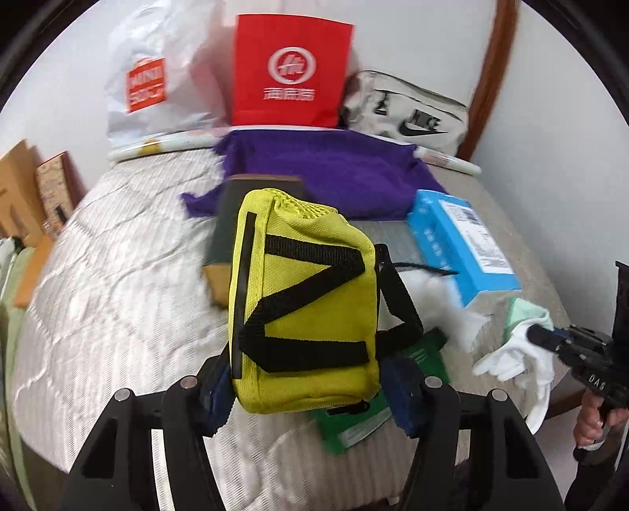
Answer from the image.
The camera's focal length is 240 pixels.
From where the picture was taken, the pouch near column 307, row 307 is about 9 centimeters away.
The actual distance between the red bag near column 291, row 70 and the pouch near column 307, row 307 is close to 48 centimeters.
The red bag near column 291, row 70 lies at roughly 35 centimeters from the camera.
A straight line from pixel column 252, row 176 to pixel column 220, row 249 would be 10 centimeters long.
